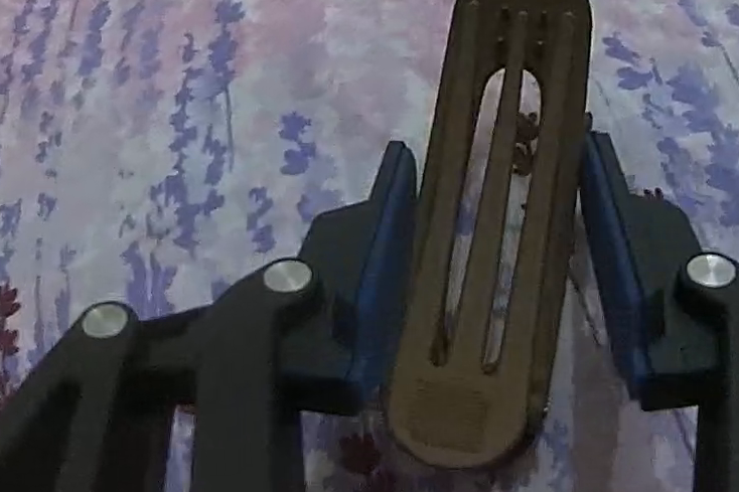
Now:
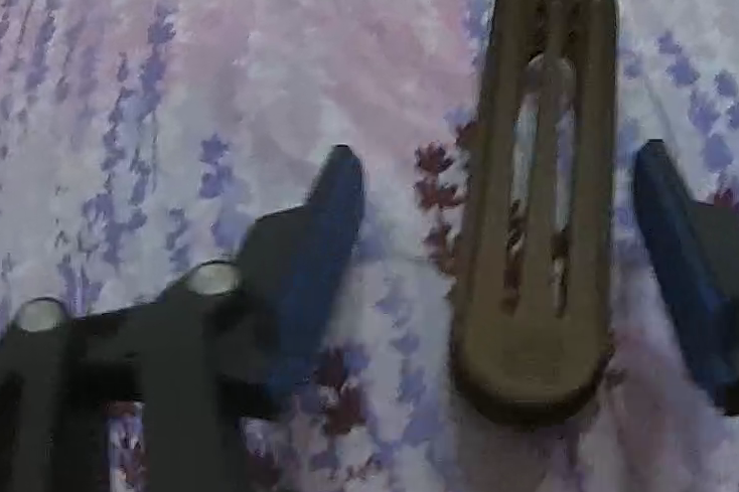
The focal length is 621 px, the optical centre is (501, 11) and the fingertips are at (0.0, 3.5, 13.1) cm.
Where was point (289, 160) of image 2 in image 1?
[376, 134]
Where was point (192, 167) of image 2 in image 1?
[273, 144]
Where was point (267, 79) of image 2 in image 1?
[347, 55]
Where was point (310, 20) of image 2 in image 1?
out of view
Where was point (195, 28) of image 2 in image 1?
[266, 7]
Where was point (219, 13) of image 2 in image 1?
out of view
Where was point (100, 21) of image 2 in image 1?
[160, 3]
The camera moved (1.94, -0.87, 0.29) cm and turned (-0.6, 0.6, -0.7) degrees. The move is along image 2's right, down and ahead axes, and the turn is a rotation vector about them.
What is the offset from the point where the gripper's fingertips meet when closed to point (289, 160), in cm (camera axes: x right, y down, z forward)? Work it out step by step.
Match in image 1: (376, 134)
Lens distortion: too large to triangulate
Depth ~ 13.8 cm
Right of the camera ~ -5.0 cm
Down from the camera ~ 3.5 cm
Offset = (right, down, depth) - fingertips = (-5.0, 3.5, 13.8) - (0.0, 3.5, 13.1) = (-5.0, 0.0, 0.7) cm
Between the fingers? maybe
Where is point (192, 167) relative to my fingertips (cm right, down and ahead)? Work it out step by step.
Match in image 1: (273, 144)
Lens distortion: too large to triangulate
Depth ~ 13.6 cm
Right of the camera ~ -7.6 cm
Down from the camera ~ 3.8 cm
Offset = (right, down, depth) - fingertips = (-7.6, 3.8, 13.6) - (0.0, 3.5, 13.1) = (-7.6, 0.3, 0.5) cm
Between the fingers? no
